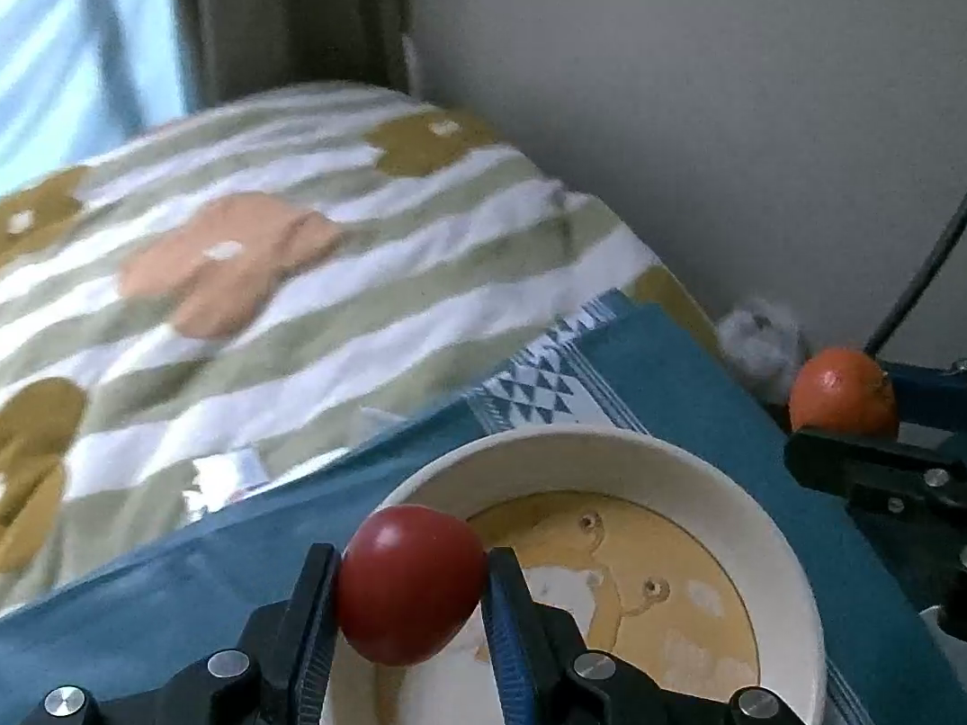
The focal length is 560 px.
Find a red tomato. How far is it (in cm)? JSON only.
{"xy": [408, 584], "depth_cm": 10.1}
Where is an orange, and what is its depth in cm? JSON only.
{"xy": [842, 401], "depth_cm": 11.5}
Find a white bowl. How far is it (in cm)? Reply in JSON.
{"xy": [789, 579], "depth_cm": 18.7}
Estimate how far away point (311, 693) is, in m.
0.08
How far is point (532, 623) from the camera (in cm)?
8.8
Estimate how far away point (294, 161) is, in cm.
79.2
